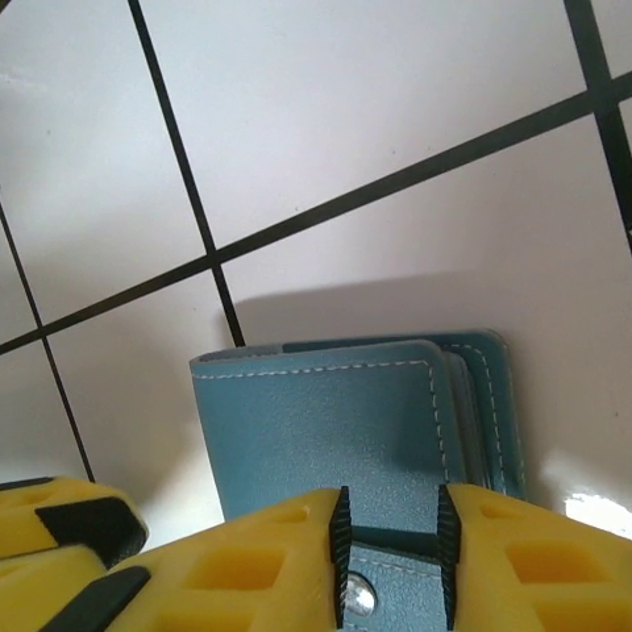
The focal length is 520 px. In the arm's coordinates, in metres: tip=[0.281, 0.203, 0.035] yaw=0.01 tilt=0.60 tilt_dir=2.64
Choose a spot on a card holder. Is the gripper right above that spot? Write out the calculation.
Card holder: at (331, 435)
Going straight down, the gripper lands at: (406, 502)
Gap right in the picture ≈ -0.016 m
Gap up in the picture ≈ 0.011 m
Picture right, in the arm's axes = (cos(yaw), sin(yaw)) = (cos(0.01), sin(0.01)) = (1.000, 0.010)
Picture up, in the arm's axes = (-sin(yaw), cos(yaw)) = (-0.010, 1.000)
Move = gap right · picture right + gap up · picture up = -0.016 · (1.000, 0.010) + 0.011 · (-0.010, 1.000) = (-0.016, 0.011) m
New position = tip + move = (0.281, 0.203) + (-0.016, 0.011) = (0.265, 0.214) m
Length of the move = √((-0.016)² + 0.011²) = 0.019 m
Lined up (within 0.02 m)? 0.019 < 0.02, so yes
